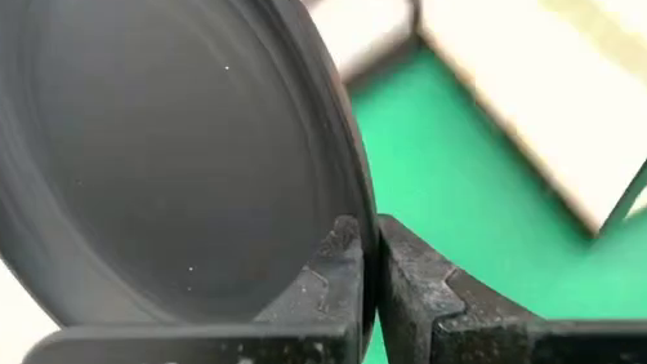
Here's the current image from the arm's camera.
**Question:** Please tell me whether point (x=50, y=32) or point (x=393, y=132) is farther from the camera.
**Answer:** Point (x=393, y=132)

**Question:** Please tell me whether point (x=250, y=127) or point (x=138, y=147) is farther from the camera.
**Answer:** Point (x=138, y=147)

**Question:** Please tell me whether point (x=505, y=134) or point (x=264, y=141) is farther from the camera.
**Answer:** Point (x=505, y=134)

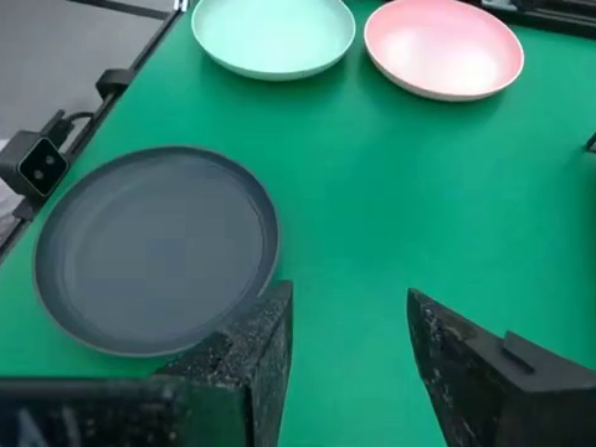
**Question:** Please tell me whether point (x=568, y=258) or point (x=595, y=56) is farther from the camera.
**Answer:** Point (x=595, y=56)

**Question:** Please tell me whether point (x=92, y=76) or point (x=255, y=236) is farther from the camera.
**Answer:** Point (x=92, y=76)

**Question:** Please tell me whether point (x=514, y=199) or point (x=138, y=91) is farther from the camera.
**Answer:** Point (x=138, y=91)

